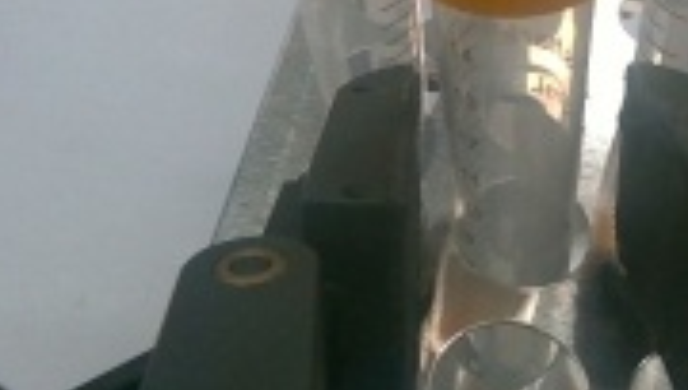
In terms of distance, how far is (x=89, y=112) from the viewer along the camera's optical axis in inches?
8.95

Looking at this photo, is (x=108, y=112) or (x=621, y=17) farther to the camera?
(x=108, y=112)

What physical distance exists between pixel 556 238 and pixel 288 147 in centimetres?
4.2

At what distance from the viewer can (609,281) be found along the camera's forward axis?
0.330ft

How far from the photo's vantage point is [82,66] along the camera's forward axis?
23.7 centimetres

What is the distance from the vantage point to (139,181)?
0.21 metres

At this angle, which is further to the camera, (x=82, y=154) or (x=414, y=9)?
(x=82, y=154)

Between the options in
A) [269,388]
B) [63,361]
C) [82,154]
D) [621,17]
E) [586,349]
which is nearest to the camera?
[269,388]

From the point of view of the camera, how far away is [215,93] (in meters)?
0.23

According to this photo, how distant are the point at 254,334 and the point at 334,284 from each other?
0.042 feet

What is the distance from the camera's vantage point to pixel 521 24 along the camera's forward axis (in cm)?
7.3

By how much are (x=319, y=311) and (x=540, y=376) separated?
40 mm

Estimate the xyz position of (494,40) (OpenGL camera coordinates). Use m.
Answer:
(0.014, 0.014, -0.075)

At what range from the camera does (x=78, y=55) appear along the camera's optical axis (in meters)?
0.24

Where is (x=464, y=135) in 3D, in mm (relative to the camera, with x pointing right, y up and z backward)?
(12, 6, -81)

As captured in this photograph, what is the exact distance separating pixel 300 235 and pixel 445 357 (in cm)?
2.9

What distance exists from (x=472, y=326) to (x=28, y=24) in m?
0.19

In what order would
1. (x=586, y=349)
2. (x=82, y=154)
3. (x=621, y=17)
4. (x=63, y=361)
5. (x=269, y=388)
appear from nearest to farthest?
(x=269, y=388) < (x=586, y=349) < (x=621, y=17) < (x=63, y=361) < (x=82, y=154)

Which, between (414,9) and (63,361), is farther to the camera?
(63,361)

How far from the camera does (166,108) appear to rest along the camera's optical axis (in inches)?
8.92

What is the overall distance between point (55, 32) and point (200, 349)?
7.96 inches

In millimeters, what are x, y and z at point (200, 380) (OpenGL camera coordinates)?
(-10, -13, -63)

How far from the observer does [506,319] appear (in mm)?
102
